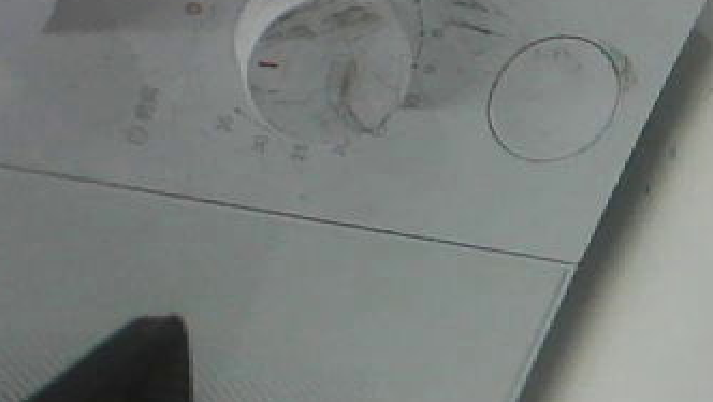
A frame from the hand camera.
gap fingertips the button ... 156 mm
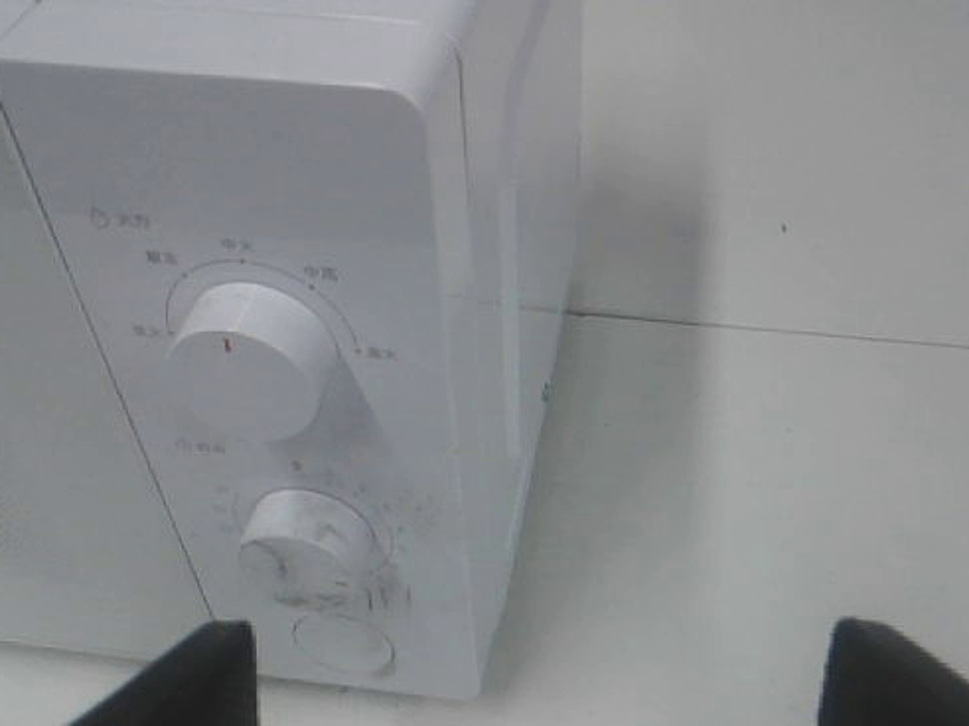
gap fingertips the microwave @ x=28, y=415 ... 224 mm
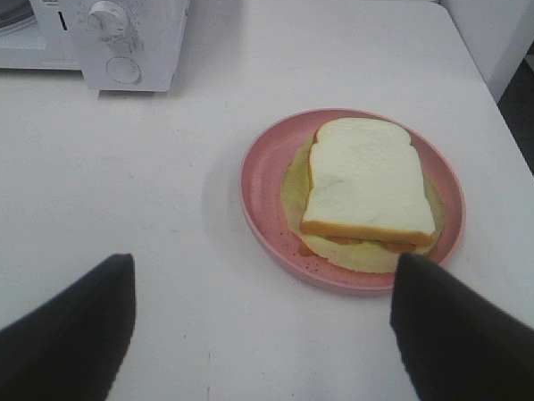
gap fingertips the sandwich @ x=364, y=182 ... 286 mm
